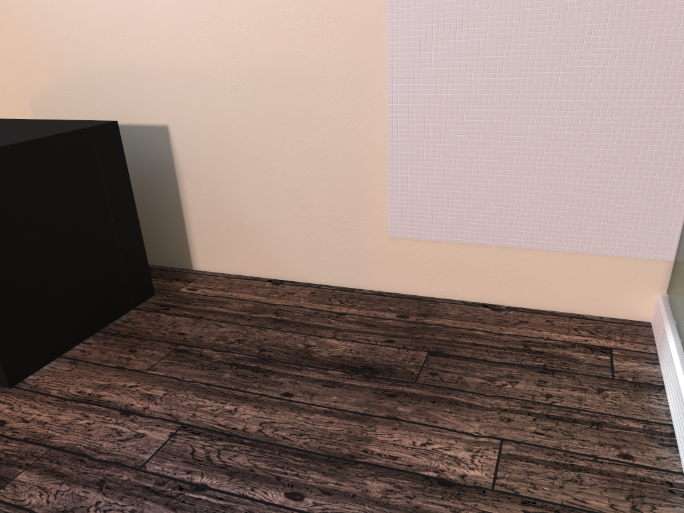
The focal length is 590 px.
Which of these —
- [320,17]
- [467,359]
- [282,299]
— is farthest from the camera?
[282,299]

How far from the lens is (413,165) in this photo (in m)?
2.31

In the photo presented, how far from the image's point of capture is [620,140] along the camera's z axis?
2.02m

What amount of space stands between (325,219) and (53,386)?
4.03ft

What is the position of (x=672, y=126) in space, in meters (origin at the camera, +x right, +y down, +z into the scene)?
(1.09, -0.51, 1.95)

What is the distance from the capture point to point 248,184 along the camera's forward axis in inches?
103

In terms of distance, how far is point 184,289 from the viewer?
107 inches

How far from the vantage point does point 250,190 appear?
2.62m

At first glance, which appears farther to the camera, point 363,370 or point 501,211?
point 501,211

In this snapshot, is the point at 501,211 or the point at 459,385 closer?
the point at 459,385

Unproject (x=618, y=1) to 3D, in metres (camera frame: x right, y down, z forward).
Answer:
(0.87, -0.88, 1.87)

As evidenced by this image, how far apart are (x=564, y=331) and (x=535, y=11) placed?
1.13 m

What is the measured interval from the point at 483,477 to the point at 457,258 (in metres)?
1.07

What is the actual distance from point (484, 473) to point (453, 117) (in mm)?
1274

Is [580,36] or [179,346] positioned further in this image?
[179,346]

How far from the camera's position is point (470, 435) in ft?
5.56

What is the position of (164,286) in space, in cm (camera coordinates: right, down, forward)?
(-82, 3, 275)

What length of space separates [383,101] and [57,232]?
128 centimetres

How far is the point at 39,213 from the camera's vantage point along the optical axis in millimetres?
2015

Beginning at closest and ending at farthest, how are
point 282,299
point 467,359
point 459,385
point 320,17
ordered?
1. point 459,385
2. point 467,359
3. point 320,17
4. point 282,299

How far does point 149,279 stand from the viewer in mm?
2617

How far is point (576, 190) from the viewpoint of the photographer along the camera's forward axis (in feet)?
7.02

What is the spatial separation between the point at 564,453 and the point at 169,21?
85.5 inches
